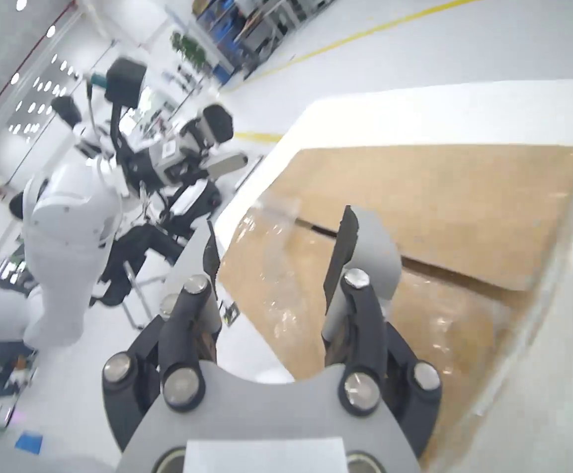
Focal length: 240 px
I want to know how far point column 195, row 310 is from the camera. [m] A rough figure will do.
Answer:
0.08 m
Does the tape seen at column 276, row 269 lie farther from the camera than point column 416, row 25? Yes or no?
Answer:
no
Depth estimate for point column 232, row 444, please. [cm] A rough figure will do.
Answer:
5 cm
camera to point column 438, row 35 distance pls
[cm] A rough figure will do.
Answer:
152 cm
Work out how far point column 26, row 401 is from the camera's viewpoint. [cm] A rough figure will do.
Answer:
314 cm
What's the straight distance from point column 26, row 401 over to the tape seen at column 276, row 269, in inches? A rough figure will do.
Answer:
215 in
